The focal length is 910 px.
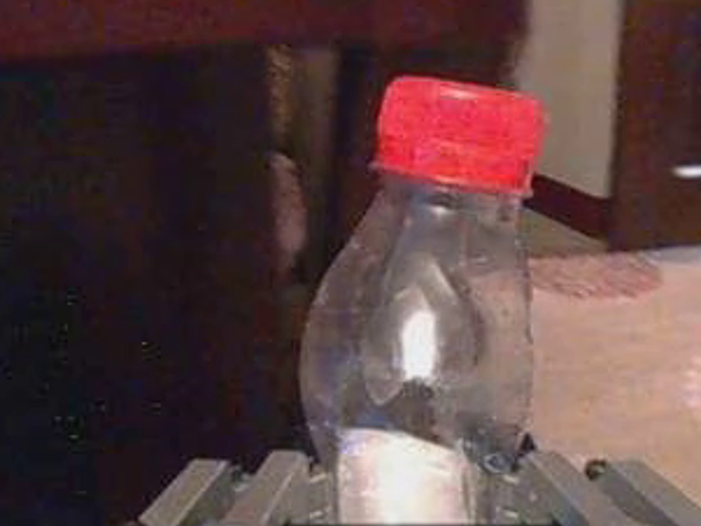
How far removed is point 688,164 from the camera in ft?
5.603

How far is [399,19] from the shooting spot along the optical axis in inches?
14.39

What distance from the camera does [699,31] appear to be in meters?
1.619

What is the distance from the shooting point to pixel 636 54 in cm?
163.6
